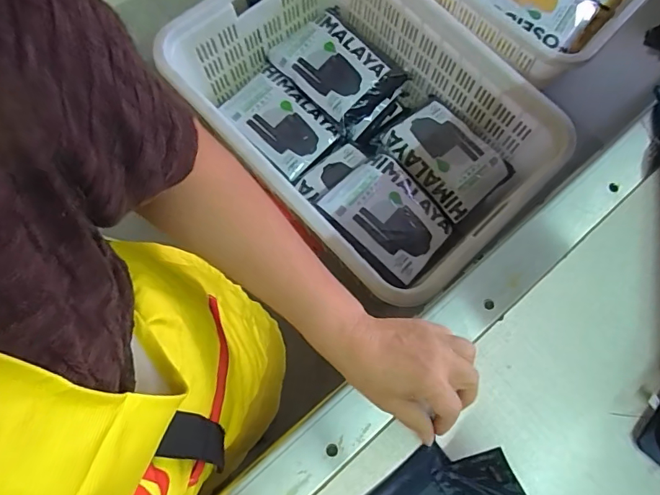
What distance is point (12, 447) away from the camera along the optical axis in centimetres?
15.7

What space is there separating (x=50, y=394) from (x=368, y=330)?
0.741ft

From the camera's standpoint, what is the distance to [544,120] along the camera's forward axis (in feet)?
3.255

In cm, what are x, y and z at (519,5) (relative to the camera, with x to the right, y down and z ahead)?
(49.3, -62.7, 113.0)

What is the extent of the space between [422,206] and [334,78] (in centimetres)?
42.2

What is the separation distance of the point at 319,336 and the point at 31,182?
0.755 ft

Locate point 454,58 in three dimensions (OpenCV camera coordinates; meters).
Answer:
(0.303, -0.458, 1.068)

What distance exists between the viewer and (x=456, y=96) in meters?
1.142

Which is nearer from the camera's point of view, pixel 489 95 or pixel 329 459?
pixel 329 459

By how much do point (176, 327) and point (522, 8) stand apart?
120.9cm

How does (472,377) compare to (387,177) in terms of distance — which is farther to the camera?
(387,177)

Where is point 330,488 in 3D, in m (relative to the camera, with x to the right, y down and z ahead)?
(0.002, 0.200, 0.372)

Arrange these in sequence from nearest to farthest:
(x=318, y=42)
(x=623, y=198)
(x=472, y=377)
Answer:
1. (x=472, y=377)
2. (x=623, y=198)
3. (x=318, y=42)

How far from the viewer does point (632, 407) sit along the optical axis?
38.5 centimetres

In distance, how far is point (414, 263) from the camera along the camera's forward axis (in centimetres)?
103.0

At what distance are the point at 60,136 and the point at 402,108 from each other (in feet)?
4.018

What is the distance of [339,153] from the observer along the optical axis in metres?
1.162

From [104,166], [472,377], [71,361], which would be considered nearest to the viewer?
[71,361]

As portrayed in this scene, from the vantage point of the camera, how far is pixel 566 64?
102.4cm

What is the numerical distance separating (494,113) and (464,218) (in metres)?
0.269

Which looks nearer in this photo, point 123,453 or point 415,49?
point 123,453

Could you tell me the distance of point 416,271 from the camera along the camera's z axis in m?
1.028

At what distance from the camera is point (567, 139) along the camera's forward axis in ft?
3.102
